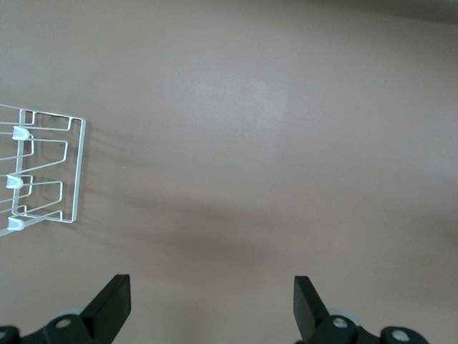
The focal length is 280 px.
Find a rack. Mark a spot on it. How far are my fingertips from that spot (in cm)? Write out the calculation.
Where the fingertips would meet: at (213, 280), depth: about 16.4 cm
Rack: at (18, 185), depth: about 44.5 cm
Forward = object depth - fingertip depth = 44.5 - 16.4 = 28.1 cm
Right of the fingertips: about -33.5 cm
Down from the fingertips: about -4.5 cm
Distance = sqrt(forward^2 + right^2 + down^2) = sqrt(28.1^2 + (-33.5)^2 + (-4.5)^2) = 44.0 cm
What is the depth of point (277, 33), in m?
0.562
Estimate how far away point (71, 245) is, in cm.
61.6
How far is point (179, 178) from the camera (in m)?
0.597
